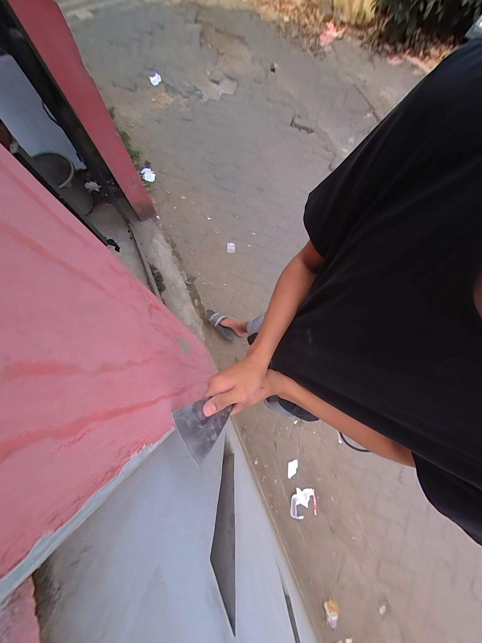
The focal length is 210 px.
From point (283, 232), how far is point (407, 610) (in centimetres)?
273.3

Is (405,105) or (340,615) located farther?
(340,615)

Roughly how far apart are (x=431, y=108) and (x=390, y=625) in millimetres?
2460

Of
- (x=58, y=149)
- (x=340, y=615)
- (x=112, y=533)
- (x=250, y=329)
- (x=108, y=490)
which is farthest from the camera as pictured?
(x=58, y=149)

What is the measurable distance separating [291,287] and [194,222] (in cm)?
180.1

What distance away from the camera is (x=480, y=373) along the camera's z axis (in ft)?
0.537

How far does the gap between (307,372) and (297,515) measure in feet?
5.075

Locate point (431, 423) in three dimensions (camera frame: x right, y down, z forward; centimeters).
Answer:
(19.2, 10.3, 20.7)

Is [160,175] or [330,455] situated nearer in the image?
[330,455]

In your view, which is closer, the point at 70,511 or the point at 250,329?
the point at 70,511

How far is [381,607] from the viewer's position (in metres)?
1.271

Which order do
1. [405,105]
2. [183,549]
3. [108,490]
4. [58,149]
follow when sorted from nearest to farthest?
[108,490], [405,105], [183,549], [58,149]

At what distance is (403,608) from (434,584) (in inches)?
9.50

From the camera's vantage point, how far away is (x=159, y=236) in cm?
183.8

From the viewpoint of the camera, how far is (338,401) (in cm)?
32.8

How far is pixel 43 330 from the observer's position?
12.0cm

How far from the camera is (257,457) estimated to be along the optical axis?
141.1cm

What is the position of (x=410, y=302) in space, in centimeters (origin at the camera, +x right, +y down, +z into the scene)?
(16.3, -1.8, 19.8)

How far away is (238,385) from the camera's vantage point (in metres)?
0.319

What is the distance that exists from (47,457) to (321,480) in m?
1.798

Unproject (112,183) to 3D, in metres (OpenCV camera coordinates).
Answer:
(-1.227, -1.313, 1.955)

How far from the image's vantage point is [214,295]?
1681 mm

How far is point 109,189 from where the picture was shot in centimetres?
193.4
